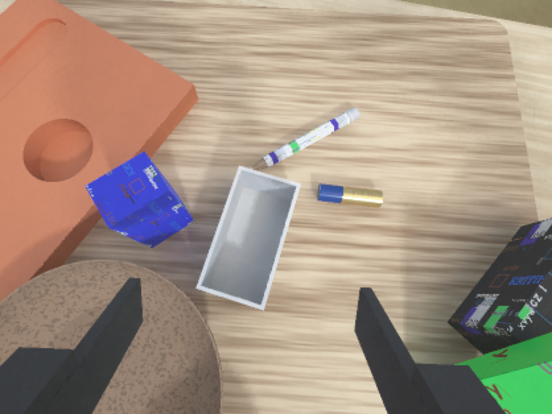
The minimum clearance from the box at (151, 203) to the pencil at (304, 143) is 5.8 cm.
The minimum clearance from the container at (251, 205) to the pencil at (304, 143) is 1.0 cm.
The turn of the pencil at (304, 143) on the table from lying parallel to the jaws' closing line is 33°.
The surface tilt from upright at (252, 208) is 90°.
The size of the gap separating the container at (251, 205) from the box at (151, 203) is 2.6 cm.
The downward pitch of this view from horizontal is 75°.
